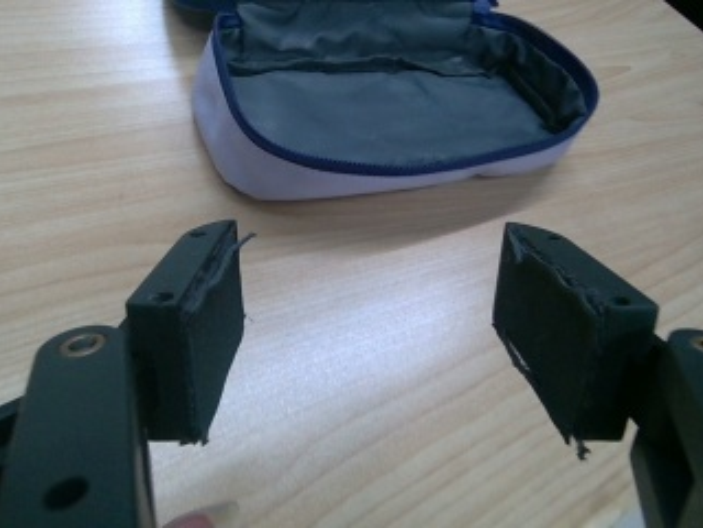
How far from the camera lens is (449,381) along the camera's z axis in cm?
20.4

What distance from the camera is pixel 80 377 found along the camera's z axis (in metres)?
0.065

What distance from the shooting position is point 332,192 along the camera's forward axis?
222 mm

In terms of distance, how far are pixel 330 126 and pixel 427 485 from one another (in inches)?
7.08

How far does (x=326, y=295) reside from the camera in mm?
211

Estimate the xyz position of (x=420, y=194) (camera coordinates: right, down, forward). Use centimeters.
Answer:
(3.8, -3.8, 26.0)

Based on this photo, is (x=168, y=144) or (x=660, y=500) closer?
(x=660, y=500)

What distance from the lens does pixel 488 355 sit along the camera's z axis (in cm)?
21.6

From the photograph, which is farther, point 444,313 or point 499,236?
point 499,236

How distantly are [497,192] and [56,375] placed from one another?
252 mm

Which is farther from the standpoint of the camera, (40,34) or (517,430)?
(40,34)

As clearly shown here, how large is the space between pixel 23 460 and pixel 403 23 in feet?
1.003

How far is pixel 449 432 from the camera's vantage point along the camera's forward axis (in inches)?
7.56

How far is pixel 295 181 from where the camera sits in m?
0.207

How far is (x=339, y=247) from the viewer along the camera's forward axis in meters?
0.227

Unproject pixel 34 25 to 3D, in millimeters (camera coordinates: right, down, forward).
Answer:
(-178, -134, 259)

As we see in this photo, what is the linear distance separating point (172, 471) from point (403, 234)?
147 millimetres
